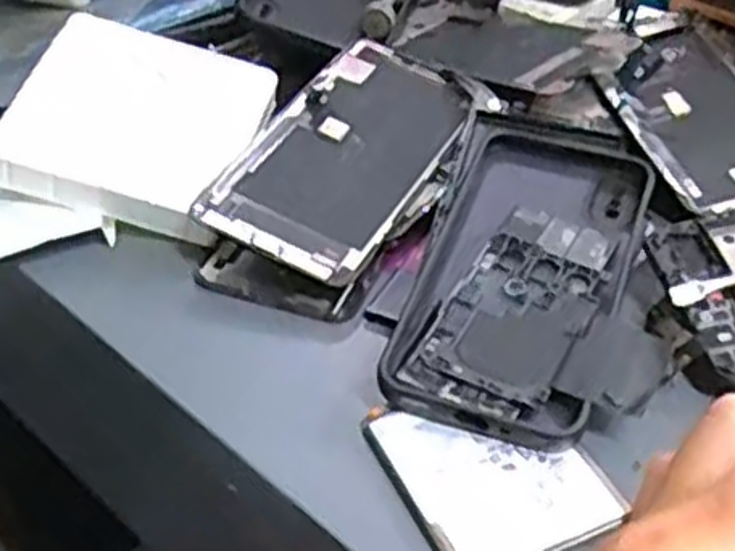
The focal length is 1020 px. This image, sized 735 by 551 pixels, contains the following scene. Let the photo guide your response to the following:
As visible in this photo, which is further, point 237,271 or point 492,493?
point 237,271

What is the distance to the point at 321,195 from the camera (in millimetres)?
424

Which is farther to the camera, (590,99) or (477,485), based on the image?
(590,99)

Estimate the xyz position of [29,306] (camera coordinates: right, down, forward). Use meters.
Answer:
(-0.338, 0.032, 1.016)

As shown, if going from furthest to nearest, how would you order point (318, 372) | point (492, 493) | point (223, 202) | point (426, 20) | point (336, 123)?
point (426, 20)
point (336, 123)
point (223, 202)
point (318, 372)
point (492, 493)

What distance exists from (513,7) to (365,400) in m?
0.263

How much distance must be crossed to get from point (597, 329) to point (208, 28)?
298mm

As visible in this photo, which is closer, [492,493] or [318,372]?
[492,493]

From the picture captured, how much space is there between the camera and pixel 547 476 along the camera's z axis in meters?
0.334

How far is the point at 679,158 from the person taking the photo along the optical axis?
0.429 m

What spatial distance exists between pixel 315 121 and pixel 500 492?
7.88 inches

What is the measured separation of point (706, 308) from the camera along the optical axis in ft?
1.207

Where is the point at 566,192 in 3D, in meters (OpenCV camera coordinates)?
(0.082, -0.034, 0.418)

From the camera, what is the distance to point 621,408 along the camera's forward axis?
0.340 meters

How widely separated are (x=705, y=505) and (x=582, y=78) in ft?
0.899

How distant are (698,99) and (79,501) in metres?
0.792

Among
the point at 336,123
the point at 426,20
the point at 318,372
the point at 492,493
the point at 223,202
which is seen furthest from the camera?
the point at 426,20

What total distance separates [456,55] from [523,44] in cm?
3.2

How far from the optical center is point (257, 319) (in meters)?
0.394

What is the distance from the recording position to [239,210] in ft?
1.343

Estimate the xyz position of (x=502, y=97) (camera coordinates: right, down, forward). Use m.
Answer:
(0.061, -0.081, 0.464)

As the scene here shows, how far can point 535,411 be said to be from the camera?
342mm

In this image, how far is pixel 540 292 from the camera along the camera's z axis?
1.229ft
